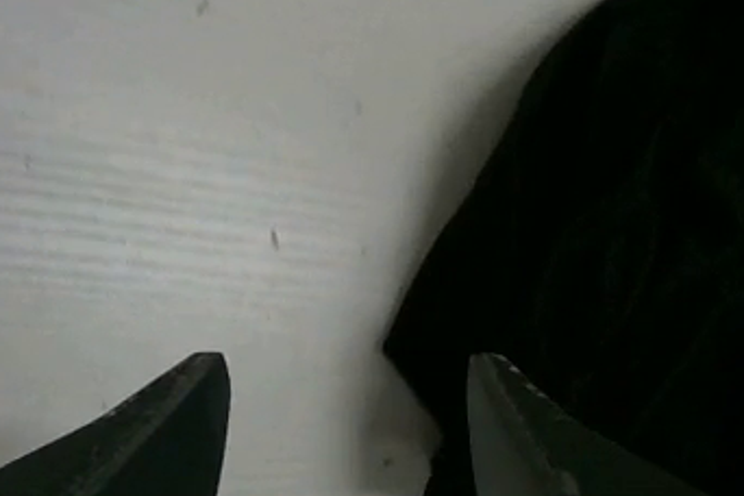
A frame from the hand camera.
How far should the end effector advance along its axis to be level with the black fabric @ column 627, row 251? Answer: Approximately 12.2 centimetres.
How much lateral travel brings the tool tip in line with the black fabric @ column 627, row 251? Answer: Right: 9.8 centimetres.
